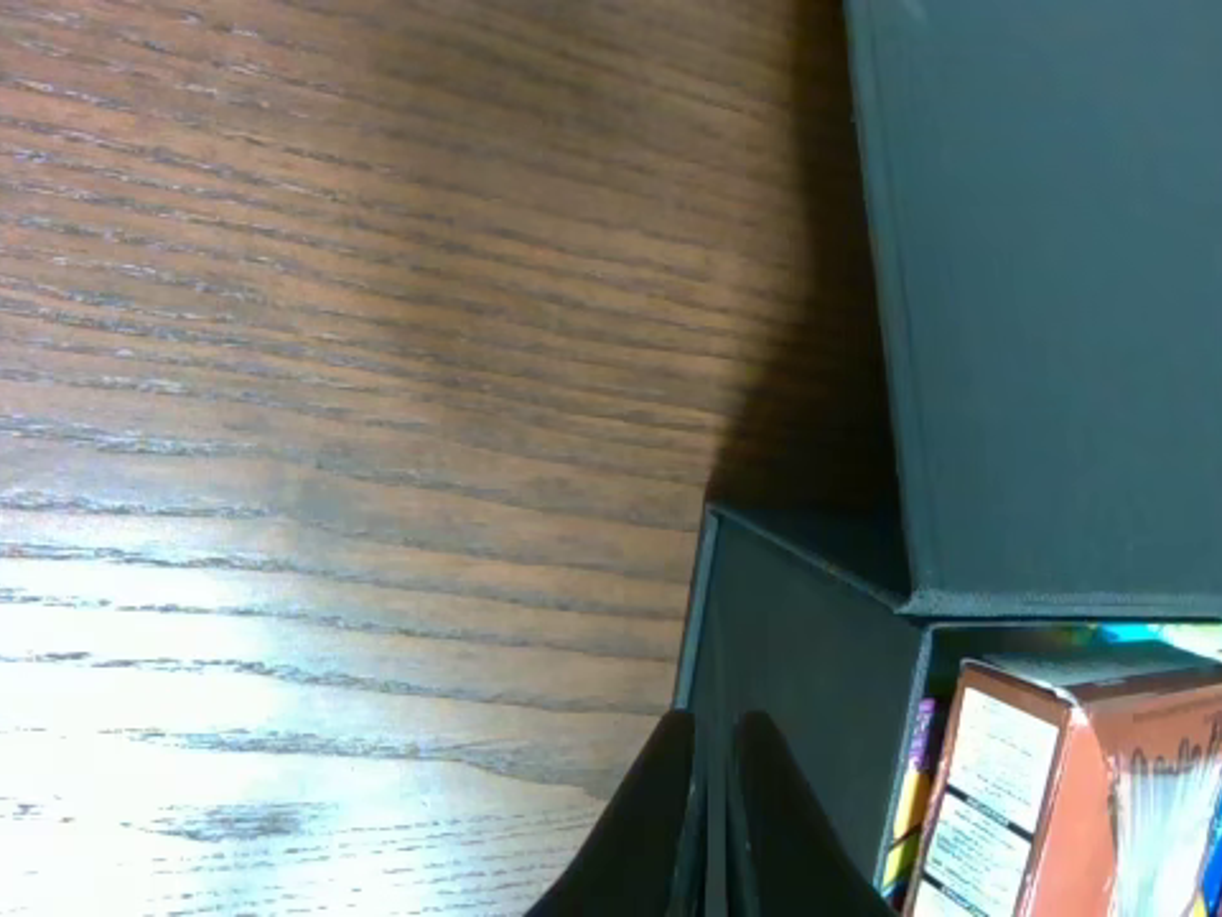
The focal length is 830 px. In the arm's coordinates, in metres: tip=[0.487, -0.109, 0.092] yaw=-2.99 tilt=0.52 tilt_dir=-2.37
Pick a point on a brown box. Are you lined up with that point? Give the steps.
Brown box: pixel (1093, 727)
Going straight down, the gripper lands at: (518, 541)
Error right in the picture ≈ 0.079 m
Error up in the picture ≈ -0.019 m
Picture right, in the arm's axes = (cos(yaw), sin(yaw)) = (cos(-2.99), sin(-2.99)) = (-0.989, -0.151)
Picture up, in the arm's axes = (-sin(yaw), cos(yaw)) = (0.151, -0.989)
Move = error right * picture right + error up * picture up = 0.079 * (-0.989, -0.151) + (-0.019) * (0.151, -0.989) = (-0.081, 0.007) m
New position = tip + move = (0.487, -0.109) + (-0.081, 0.007) = (0.406, -0.102) m
Length of the move = sqrt((-0.081)^2 + 0.007^2) = 0.081 m
Lined up (within 0.02 m)? 0.081 >= 0.02, so no
